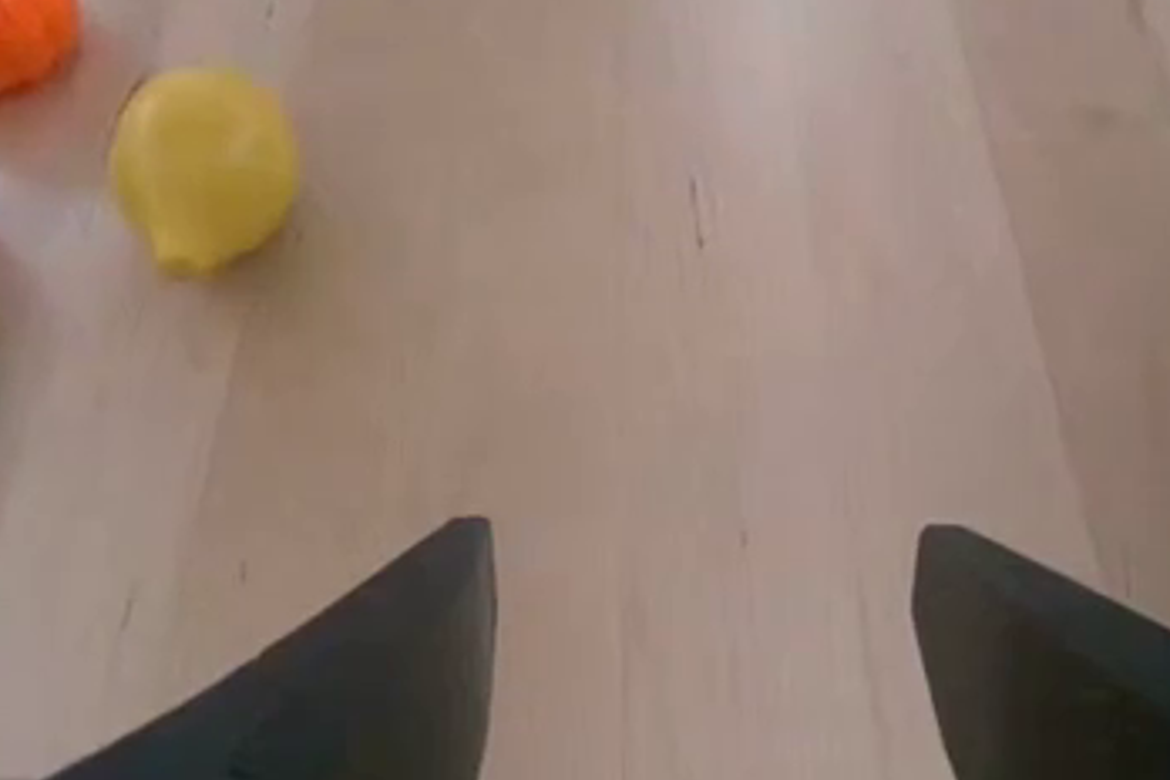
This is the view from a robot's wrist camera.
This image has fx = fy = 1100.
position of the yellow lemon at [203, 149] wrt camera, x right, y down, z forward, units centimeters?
(-9.2, -6.3, 25.5)
